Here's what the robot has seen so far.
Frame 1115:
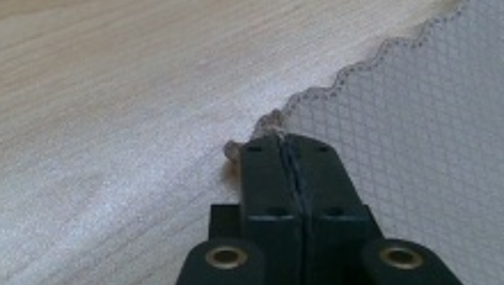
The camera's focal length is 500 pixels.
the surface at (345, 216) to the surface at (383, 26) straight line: 0.077 m
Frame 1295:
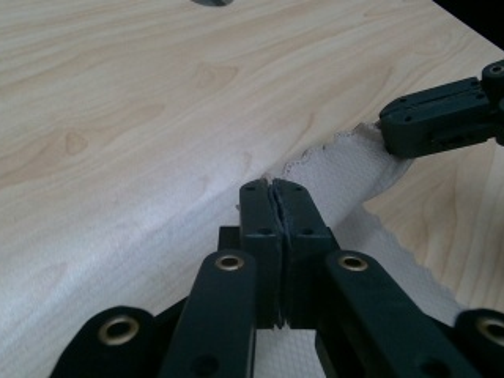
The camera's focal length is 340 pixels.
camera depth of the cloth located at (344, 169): 0.154 m
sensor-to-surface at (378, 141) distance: 0.166 m
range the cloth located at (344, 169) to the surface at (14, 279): 0.151 m
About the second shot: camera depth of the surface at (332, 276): 0.068 m
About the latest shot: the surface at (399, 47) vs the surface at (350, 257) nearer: The surface at (350, 257)
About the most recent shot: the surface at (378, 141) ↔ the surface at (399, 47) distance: 0.209 m
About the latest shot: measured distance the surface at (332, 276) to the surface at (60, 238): 0.137 m
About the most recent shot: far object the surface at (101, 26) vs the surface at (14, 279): The surface at (101, 26)
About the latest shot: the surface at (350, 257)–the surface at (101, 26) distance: 0.245 m
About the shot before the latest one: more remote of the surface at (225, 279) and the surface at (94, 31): The surface at (94, 31)
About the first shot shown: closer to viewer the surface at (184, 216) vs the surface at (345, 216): The surface at (345, 216)
